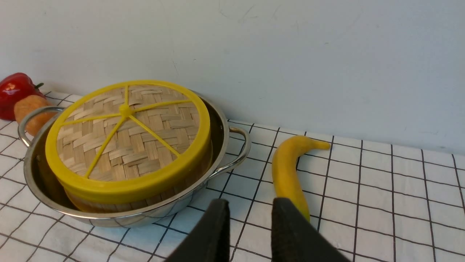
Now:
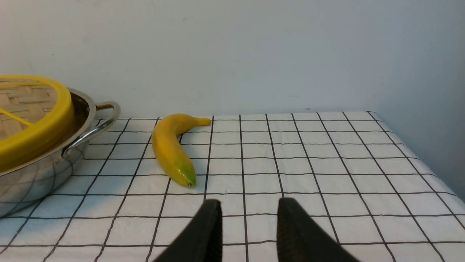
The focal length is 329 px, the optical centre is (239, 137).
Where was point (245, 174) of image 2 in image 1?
[359, 227]
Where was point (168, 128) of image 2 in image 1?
[289, 158]
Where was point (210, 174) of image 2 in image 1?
[322, 218]
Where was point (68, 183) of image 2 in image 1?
[199, 196]
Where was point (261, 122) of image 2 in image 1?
[385, 157]
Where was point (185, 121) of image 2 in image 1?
[305, 146]
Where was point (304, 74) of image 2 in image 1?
[450, 115]
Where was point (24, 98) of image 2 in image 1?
[173, 121]
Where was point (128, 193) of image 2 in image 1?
[246, 221]
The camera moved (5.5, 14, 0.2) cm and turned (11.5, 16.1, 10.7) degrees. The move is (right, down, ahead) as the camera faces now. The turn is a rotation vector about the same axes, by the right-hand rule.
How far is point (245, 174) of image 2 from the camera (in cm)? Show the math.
Match in image 1: (359, 227)
Lens distortion: small
Corrected for the turn = (359, 227) rotated by (-11.5, -16.1, -10.7) degrees = (287, 278)
Disparity in y = 278 - 174 = 104 px
Pixels from centre = 278 - 137 = 141 px
Depth = (focal length · move down - pixels from centre · move ahead) / disparity = (329 · 14 - 141 · 0.2) / 104 = (4606 - 28.2) / 104 = 4577.8 / 104 = 44.0 cm
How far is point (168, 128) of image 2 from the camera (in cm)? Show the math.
Match in image 1: (289, 158)
Lens distortion: small
Corrected for the turn = (289, 158) rotated by (-11.5, -16.1, -10.7) degrees = (206, 225)
Disparity in y = 225 - 128 = 97 px
Pixels from centre = 225 - 137 = 88 px
Depth = (focal length · move down - pixels from centre · move ahead) / disparity = (329 · 14 - 88 · 0.2) / 97 = (4606 - 17.6) / 97 = 4588.4 / 97 = 47.3 cm
